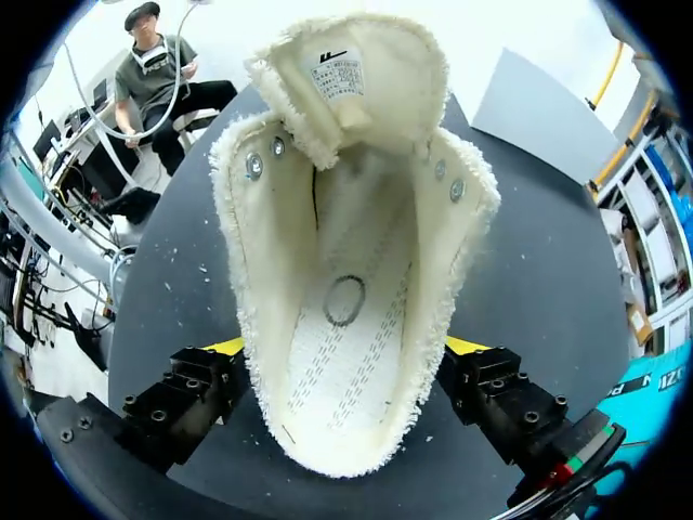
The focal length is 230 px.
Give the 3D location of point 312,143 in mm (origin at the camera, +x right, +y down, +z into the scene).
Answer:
(-16, -52, 94)

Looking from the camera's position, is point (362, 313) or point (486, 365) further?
point (362, 313)

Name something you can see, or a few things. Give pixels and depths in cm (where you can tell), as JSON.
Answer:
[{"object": "tongue", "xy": [357, 76]}, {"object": "shoe", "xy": [347, 272], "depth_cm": 14.1}]

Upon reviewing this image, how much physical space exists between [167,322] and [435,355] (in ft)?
0.576

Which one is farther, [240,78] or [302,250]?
[240,78]

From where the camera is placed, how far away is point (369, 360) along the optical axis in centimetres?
11.7

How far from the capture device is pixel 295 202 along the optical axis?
11.3cm

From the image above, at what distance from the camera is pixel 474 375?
0.064 metres

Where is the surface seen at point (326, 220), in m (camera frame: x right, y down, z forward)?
(-0.015, -0.026, 0.158)

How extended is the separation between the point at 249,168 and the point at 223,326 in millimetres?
107

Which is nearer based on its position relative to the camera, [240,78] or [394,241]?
[394,241]

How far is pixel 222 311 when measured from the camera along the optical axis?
13.4cm

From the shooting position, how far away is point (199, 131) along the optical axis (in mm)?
1302

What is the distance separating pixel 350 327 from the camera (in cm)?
12.5

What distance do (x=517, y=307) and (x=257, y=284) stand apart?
0.187 meters

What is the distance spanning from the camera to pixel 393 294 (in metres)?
0.136

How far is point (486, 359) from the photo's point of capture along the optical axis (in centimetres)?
6.8

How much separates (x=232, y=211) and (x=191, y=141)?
1.740 m
